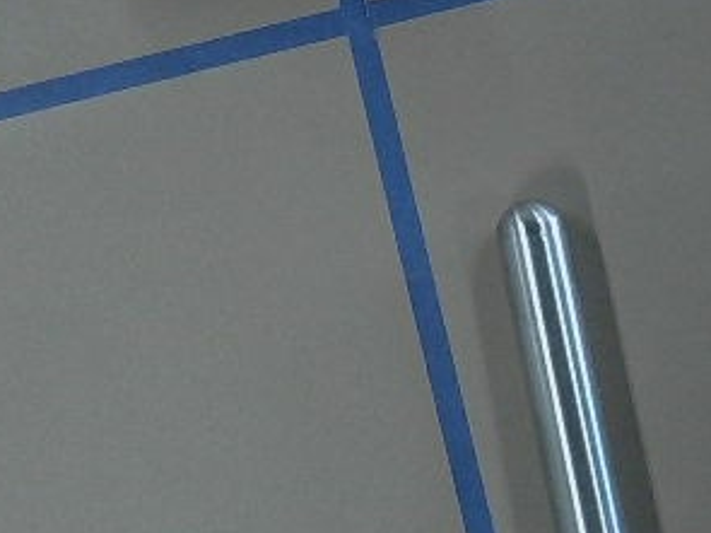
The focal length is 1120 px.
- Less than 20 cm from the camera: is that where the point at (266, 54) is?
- Nope
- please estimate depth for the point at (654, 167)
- 39 cm
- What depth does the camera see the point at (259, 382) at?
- 40 cm
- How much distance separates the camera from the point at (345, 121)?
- 40 cm
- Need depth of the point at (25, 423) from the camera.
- 41 cm
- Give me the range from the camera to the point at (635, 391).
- 39 cm
